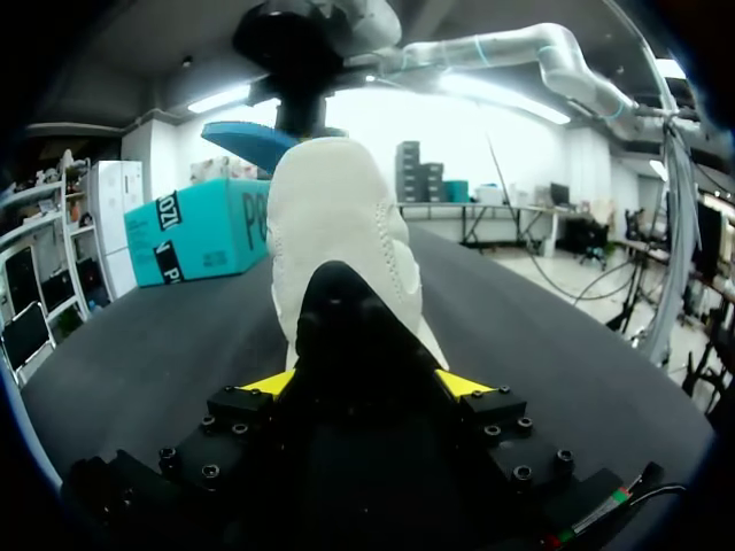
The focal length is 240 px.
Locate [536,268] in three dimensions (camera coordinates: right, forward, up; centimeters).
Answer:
(213.6, 254.1, 17.3)

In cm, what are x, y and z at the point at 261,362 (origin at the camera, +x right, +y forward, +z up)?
(-7.5, 15.2, -5.7)

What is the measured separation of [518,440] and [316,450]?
8.2cm

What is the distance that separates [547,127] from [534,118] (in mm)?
333

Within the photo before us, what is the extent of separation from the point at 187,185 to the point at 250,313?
3.874 m

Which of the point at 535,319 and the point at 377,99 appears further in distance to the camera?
the point at 377,99

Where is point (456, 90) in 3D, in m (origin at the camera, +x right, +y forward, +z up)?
(1.271, 2.516, 2.765)

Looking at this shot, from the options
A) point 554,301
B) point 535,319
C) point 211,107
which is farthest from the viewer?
point 211,107

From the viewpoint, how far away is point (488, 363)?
13.6 cm

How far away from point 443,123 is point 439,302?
3458 millimetres

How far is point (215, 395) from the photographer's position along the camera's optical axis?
6.4 cm

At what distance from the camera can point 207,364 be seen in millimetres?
145

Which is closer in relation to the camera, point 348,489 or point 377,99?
point 348,489

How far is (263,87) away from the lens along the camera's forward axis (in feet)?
0.508

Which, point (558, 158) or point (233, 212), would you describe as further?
point (558, 158)

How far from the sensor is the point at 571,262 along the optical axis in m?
2.723

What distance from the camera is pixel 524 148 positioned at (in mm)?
2839

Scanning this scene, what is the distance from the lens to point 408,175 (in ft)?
8.507

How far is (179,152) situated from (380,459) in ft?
13.986

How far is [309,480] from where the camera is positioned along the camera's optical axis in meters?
0.070

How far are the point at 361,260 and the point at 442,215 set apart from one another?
3402mm

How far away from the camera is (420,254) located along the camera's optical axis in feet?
1.323

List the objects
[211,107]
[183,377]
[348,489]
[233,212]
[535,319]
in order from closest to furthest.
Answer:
[348,489]
[183,377]
[535,319]
[233,212]
[211,107]
